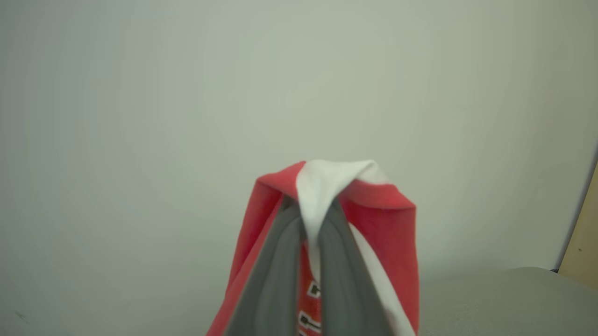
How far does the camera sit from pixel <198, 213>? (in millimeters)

638 mm

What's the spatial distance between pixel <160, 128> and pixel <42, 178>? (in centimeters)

29.5 cm

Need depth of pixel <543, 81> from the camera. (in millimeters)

625 mm

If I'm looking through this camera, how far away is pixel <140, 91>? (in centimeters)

53.6 cm

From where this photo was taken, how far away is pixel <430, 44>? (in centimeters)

68.2 cm

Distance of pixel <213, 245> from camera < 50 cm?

No

